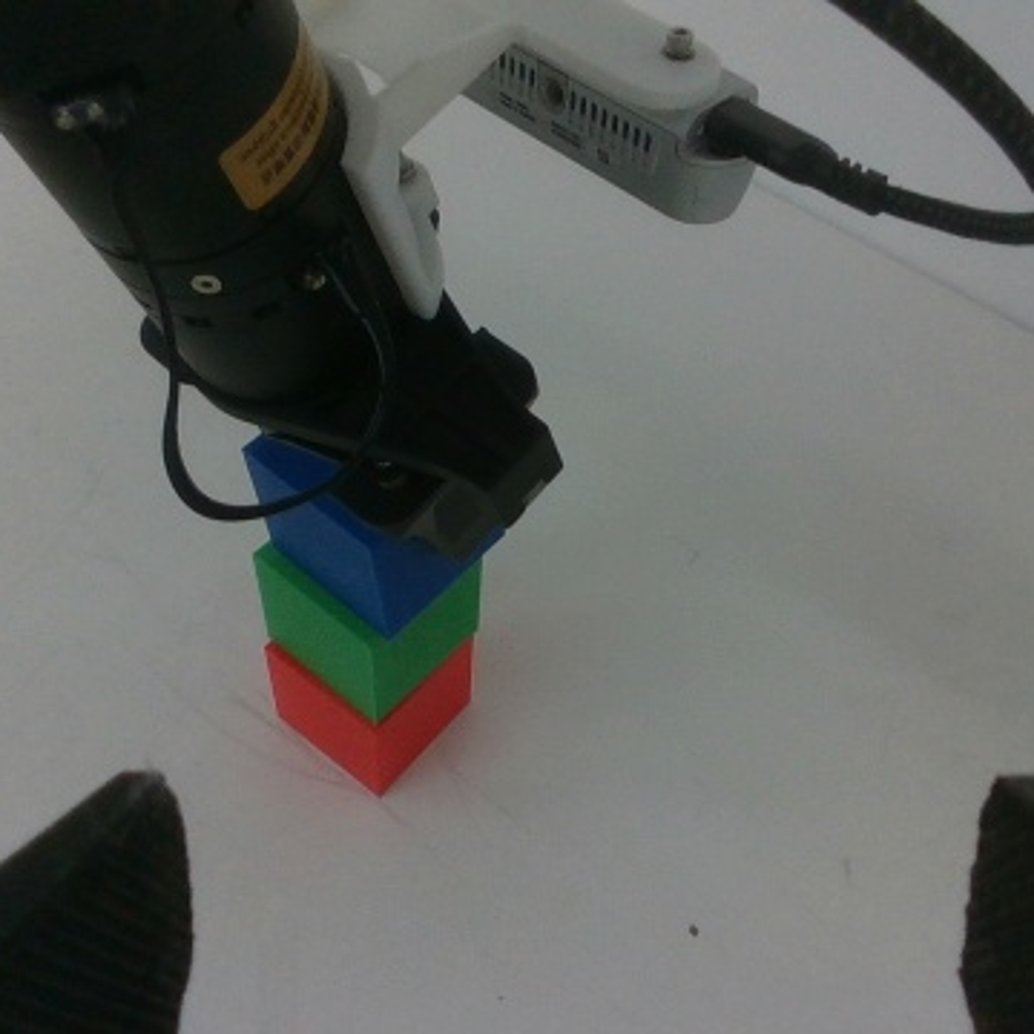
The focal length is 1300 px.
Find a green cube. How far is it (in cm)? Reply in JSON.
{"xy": [374, 670], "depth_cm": 38.7}
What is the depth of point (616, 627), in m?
0.511
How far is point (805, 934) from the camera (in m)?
0.445
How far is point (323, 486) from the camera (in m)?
0.301
